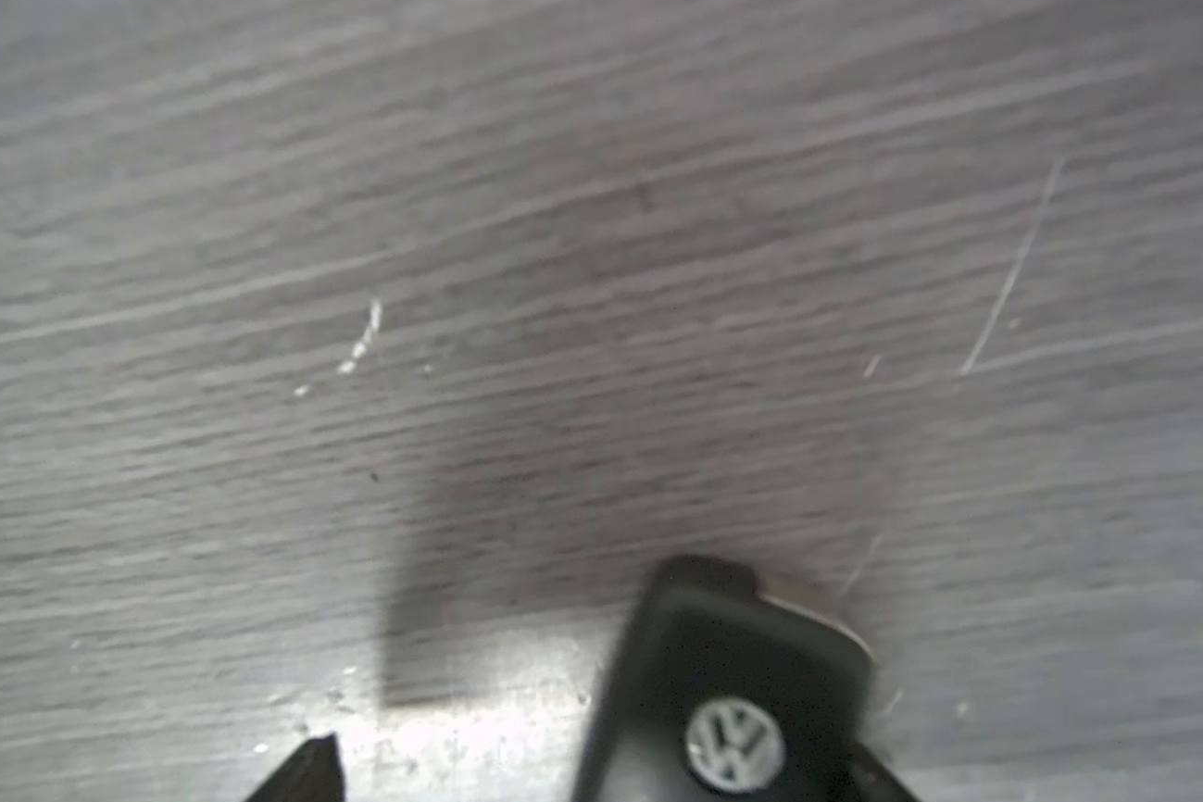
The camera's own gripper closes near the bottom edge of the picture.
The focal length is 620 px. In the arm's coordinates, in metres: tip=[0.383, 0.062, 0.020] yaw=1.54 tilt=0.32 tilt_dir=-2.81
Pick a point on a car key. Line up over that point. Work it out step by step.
Car key: pixel (733, 699)
Spot straight below the gripper: (609, 724)
Gap right in the image ≈ 0.018 m
Gap up in the image ≈ 0.018 m
Image right, in the arm's axes = (cos(yaw), sin(yaw)) = (cos(1.54), sin(1.54)) = (0.031, 1.000)
Image up, in the arm's axes = (-sin(yaw), cos(yaw)) = (-1.000, 0.031)
Move = gap right · image right + gap up · image up = 0.018 · (0.031, 1.000) + 0.018 · (-1.000, 0.031) = (-0.017, 0.019) m
Target = tip + move = (0.383, 0.062) + (-0.017, 0.019) = (0.366, 0.081) m
Distance to move = √((-0.017)² + 0.019²) = 0.025 m
Lined up before the move (within 0.02 m)? 0.025 ≥ 0.02, so no
